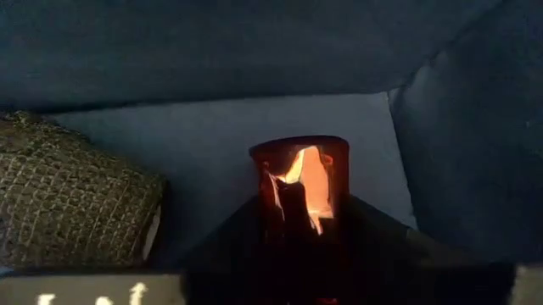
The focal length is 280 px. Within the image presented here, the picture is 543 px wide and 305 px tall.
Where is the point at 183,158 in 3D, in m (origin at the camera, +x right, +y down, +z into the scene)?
(-0.040, 0.001, 0.122)

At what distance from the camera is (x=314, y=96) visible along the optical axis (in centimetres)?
13.7

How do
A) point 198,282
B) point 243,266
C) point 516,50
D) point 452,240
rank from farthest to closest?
1. point 452,240
2. point 516,50
3. point 243,266
4. point 198,282

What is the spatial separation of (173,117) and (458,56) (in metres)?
0.121

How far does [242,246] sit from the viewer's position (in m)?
0.066

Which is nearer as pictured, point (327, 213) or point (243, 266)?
point (243, 266)

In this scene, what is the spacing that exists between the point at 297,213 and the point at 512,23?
0.302ft

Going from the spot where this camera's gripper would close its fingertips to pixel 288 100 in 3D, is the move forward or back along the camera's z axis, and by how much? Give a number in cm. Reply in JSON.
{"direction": "forward", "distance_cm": 2.5}

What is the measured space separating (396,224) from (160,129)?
10.2 cm

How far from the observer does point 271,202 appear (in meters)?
0.089

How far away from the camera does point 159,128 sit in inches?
4.84

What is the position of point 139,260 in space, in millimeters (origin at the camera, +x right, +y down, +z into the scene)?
(-46, 36, 94)

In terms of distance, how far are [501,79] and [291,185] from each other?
80mm

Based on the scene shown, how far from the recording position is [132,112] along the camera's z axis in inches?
4.84

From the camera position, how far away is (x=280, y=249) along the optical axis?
0.285 feet

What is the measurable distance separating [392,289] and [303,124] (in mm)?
83

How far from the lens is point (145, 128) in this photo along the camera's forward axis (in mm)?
122

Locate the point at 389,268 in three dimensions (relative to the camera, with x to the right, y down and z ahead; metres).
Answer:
(0.028, 0.027, 0.067)

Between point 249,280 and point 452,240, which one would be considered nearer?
point 249,280

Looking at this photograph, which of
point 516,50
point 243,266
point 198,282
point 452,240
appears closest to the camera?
point 198,282

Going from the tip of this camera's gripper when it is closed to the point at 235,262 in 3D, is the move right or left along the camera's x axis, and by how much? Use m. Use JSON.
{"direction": "left", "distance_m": 0.019}

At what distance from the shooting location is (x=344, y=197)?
0.093 m

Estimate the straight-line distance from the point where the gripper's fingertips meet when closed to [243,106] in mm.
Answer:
54

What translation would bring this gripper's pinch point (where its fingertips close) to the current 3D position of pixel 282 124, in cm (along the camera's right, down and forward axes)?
(-0.6, -3.4, 2.2)

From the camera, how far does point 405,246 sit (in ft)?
0.210

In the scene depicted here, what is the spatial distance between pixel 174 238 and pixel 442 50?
0.448 ft

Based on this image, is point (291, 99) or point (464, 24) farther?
point (291, 99)
